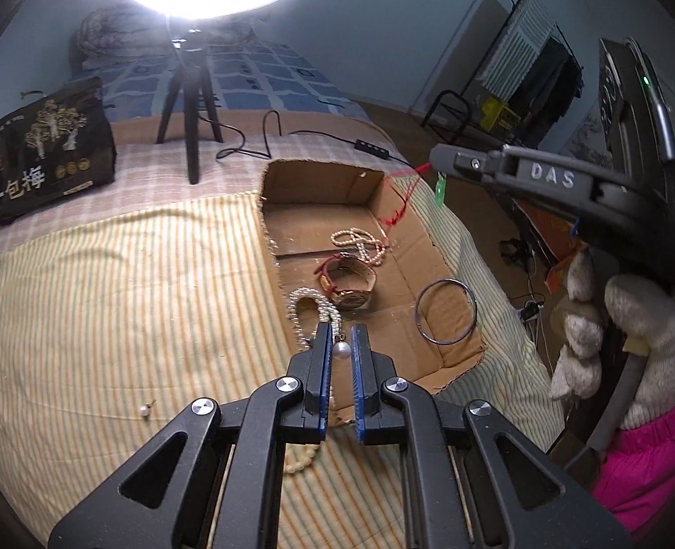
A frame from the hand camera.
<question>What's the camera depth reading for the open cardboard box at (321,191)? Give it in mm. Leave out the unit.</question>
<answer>331</answer>
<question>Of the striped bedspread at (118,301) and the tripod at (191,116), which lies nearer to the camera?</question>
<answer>striped bedspread</answer>
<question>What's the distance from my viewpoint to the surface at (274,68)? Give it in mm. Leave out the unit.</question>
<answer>733</answer>
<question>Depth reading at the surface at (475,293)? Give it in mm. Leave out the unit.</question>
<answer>367</answer>
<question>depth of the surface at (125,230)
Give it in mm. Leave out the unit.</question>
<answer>230</answer>
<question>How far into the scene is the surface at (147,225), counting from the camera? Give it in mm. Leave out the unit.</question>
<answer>243</answer>
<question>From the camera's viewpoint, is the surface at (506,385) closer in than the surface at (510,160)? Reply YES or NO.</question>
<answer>NO</answer>
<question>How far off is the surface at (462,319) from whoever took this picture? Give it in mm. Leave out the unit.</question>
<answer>259</answer>
